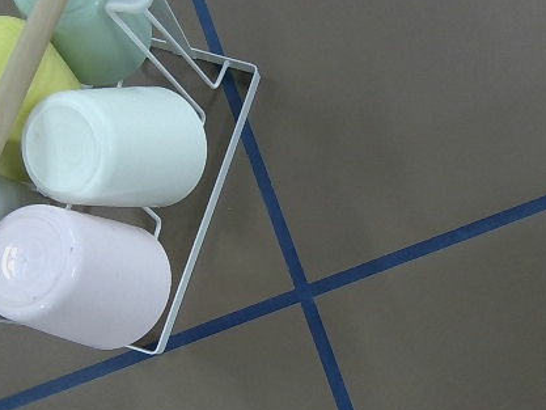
(1) I'd like the distance from the camera to pixel (482, 392). I need it in cm. A rough figure will do.
Solution: Its depth is about 40 centimetres.
(2) Calculate the distance from pixel (76, 63) to pixel (138, 257). I need it in cm. A rough figure will do.
Solution: Roughly 13 centimetres in a straight line.
(3) What distance is pixel (53, 222) from the camera at (cm)? A rough figure will do.
Solution: That's 30 centimetres.
(4) How far does pixel (335, 295) lie from the point of view of this shot (cm)? A rough figure will do.
Solution: Somewhere near 44 centimetres.
(5) How far is it from pixel (297, 347) over to pixel (482, 392) (cm)? A rough figure will do.
Solution: About 13 centimetres apart.
